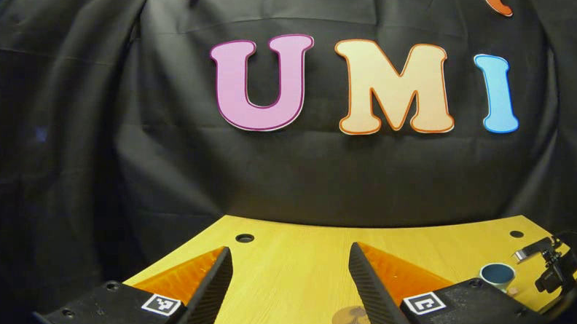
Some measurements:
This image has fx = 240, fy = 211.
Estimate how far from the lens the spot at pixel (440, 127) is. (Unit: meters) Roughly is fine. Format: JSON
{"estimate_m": 0.57}
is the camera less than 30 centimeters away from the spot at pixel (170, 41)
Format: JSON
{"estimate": false}
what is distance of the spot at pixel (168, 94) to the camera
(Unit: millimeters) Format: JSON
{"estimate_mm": 654}
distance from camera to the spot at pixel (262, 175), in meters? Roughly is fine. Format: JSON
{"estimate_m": 0.69}
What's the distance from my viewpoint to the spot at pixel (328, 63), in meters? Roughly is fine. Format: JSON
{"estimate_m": 0.59}
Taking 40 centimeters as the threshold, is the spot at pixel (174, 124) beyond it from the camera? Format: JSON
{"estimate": true}
